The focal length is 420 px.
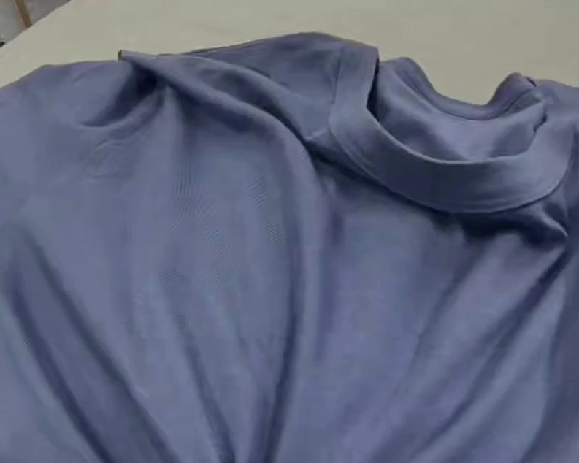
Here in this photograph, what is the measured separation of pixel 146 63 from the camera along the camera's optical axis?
10.56 inches

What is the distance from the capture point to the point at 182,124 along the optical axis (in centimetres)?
24.7

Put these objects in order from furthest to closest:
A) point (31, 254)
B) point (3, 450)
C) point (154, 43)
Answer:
point (154, 43)
point (31, 254)
point (3, 450)

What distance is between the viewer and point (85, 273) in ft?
0.599

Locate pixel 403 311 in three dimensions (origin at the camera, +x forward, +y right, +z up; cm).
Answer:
(18.2, 5.2, -3.4)

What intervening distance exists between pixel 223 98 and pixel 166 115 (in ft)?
0.124

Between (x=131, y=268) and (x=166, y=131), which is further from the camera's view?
(x=166, y=131)

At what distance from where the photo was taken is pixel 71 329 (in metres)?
0.166

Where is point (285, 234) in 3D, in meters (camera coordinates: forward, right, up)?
(0.195, -0.002, -0.001)

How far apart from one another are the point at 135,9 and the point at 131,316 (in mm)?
444

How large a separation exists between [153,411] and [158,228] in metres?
0.093

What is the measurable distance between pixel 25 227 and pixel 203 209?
0.102 metres

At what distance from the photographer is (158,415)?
14.3cm

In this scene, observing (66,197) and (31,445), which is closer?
(31,445)

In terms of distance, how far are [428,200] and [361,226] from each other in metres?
0.039

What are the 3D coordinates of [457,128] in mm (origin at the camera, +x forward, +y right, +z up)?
(228, 96, 63)

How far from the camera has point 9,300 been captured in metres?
0.174

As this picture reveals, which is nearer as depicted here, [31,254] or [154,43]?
[31,254]

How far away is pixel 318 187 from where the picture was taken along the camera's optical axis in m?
0.210

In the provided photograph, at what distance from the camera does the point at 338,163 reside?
0.224m

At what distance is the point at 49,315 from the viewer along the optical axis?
170 mm

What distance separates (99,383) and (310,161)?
150 mm

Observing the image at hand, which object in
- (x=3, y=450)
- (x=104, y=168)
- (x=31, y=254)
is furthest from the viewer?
(x=104, y=168)
